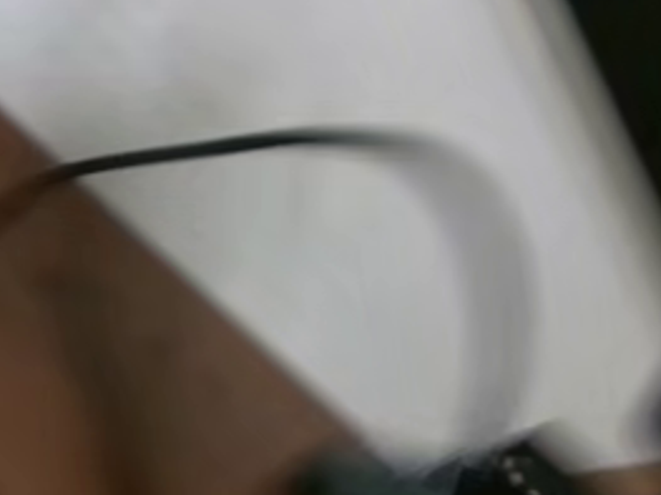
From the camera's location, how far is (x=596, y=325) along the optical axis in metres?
0.805

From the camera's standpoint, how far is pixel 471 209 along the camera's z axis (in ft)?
2.216

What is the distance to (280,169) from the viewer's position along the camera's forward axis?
0.643 m

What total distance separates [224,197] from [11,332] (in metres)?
0.209

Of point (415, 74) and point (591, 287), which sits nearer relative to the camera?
point (415, 74)

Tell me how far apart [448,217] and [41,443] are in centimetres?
36.1

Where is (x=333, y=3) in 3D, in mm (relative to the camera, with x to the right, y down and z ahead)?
(0, -153, 514)

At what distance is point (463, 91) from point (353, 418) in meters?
0.527

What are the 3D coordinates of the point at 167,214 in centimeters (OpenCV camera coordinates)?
(-14.3, -2.8, 69.6)

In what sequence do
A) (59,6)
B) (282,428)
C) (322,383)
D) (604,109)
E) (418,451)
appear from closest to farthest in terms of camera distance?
(59,6), (604,109), (282,428), (322,383), (418,451)

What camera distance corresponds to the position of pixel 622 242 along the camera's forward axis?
0.705 metres

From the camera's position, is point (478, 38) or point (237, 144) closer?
point (478, 38)

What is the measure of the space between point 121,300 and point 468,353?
0.367 meters

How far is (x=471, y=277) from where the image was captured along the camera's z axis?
2.462 feet

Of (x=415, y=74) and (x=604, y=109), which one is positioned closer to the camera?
(x=415, y=74)

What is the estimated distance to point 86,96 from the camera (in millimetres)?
583

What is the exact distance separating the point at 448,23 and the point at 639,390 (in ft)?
1.728

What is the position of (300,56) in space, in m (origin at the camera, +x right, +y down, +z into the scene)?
(-0.022, -0.129, 0.549)

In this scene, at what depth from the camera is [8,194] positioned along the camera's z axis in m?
0.582

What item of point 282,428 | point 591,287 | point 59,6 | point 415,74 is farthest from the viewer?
point 282,428

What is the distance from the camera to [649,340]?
821mm

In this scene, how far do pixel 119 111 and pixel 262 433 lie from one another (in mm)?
373

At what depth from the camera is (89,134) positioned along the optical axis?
61.6 centimetres
